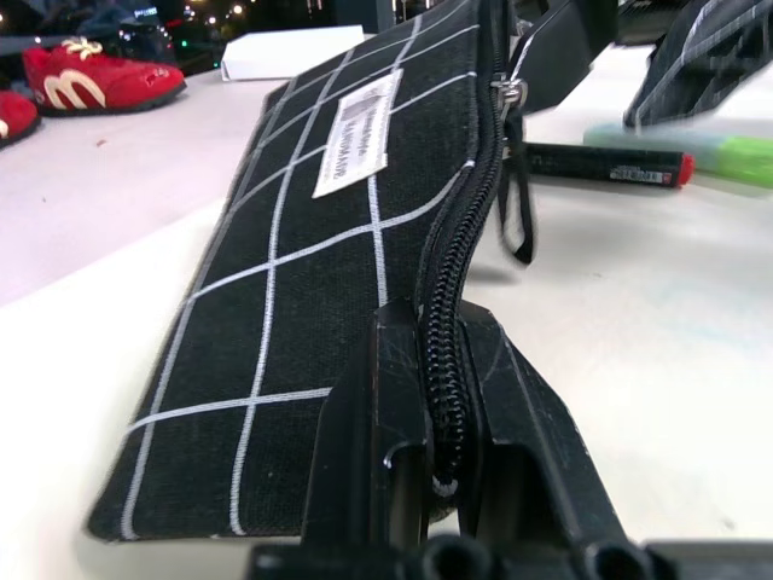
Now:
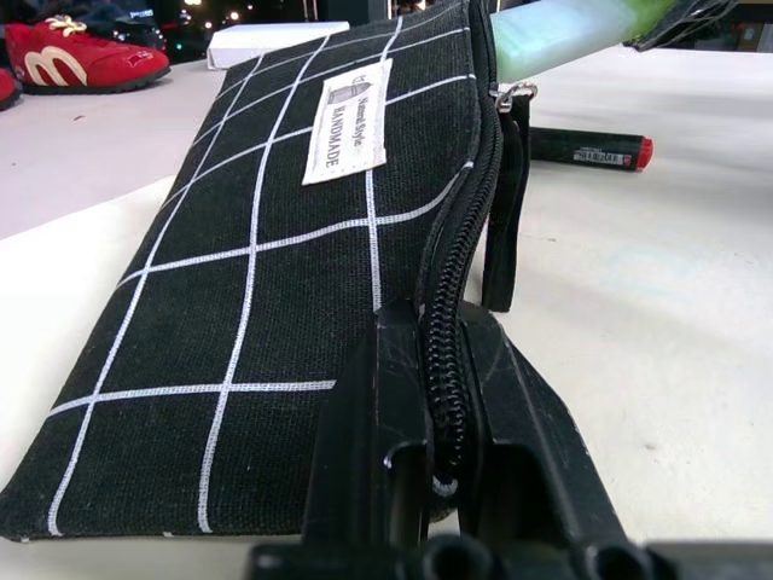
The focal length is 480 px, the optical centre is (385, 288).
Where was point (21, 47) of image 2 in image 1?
[39, 72]
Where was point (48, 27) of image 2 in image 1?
[66, 51]
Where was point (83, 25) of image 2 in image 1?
[99, 45]
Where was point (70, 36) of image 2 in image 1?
[87, 59]
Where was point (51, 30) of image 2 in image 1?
[68, 54]
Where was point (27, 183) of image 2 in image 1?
[54, 211]
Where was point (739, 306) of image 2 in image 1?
out of view
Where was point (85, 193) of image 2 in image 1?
[110, 219]
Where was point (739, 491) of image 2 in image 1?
out of view
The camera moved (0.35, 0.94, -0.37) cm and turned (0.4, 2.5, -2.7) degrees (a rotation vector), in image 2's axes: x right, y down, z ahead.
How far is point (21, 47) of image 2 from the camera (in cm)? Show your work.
Same point in image 1: (39, 72)
Lens distortion: small
With the camera's turn undone = (39, 72) rotated by (-0.4, -2.5, 2.7) degrees = (18, 52)
Parallax in y = 52 - 47 = 5 px, too small to triangulate
Estimated depth ≈ 50.0 cm
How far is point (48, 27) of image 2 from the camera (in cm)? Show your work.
Same point in image 1: (66, 51)
Lens distortion: small
With the camera's turn undone = (66, 51) rotated by (-0.4, -2.5, 2.7) degrees = (48, 32)
Parallax in y = 32 - 27 = 5 px, too small to triangulate
Estimated depth ≈ 50.1 cm
